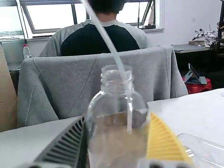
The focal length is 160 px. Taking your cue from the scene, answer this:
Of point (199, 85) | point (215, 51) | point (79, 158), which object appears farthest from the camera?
point (215, 51)

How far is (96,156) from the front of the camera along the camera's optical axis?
10.0cm

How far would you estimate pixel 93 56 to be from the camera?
468 mm

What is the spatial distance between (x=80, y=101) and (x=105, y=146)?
0.417m

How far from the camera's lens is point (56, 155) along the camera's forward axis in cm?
7.9

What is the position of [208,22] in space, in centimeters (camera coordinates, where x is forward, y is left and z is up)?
(220.2, -133.2, 86.7)

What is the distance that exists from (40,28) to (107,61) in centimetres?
165.5

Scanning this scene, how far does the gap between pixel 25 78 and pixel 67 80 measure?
117 mm

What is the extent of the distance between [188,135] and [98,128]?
0.329 metres

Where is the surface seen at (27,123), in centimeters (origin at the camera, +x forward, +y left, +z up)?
(48.6, 26.0, -12.0)

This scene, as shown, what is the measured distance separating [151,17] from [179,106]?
6.365ft

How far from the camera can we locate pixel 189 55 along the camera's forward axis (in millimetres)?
1901

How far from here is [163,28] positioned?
2.174m

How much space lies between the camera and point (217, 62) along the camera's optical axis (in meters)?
1.871

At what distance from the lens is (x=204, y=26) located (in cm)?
221.6

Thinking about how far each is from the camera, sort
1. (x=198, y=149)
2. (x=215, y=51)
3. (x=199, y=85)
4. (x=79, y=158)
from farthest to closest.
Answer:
1. (x=215, y=51)
2. (x=199, y=85)
3. (x=198, y=149)
4. (x=79, y=158)

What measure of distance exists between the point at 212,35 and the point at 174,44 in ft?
1.530

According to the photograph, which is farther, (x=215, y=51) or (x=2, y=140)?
(x=215, y=51)

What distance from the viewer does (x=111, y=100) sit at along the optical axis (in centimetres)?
9.5

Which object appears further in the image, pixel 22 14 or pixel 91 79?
pixel 22 14

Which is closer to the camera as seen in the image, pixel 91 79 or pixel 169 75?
pixel 91 79

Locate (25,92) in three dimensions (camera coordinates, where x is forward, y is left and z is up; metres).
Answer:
(0.471, 0.257, -0.023)

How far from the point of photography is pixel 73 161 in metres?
0.078
